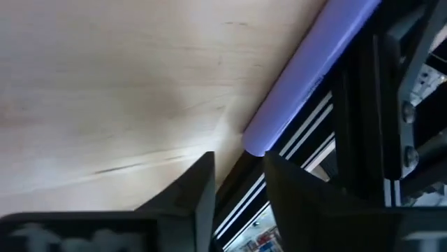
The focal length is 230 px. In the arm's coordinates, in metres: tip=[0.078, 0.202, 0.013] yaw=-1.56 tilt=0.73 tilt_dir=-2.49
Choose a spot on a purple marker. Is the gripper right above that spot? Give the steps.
Purple marker: at (307, 78)
Going straight down, the gripper lands at: (217, 122)
Offset right in the image ~ 0.042 m
Offset up in the image ~ 0.026 m
Image right, in the arm's axes = (cos(yaw), sin(yaw)) = (cos(-1.56), sin(-1.56)) = (0.011, -1.000)
Image up, in the arm's axes = (-sin(yaw), cos(yaw)) = (1.000, 0.011)
Move = offset right * image right + offset up * image up = 0.042 * (0.011, -1.000) + 0.026 * (1.000, 0.011) = (0.026, -0.042) m
Target = tip + move = (0.078, 0.202) + (0.026, -0.042) = (0.104, 0.160) m
Length of the move = sqrt(0.026**2 + (-0.042)**2) = 0.049 m
Lined up (within 0.02 m)? 0.049 >= 0.02, so no
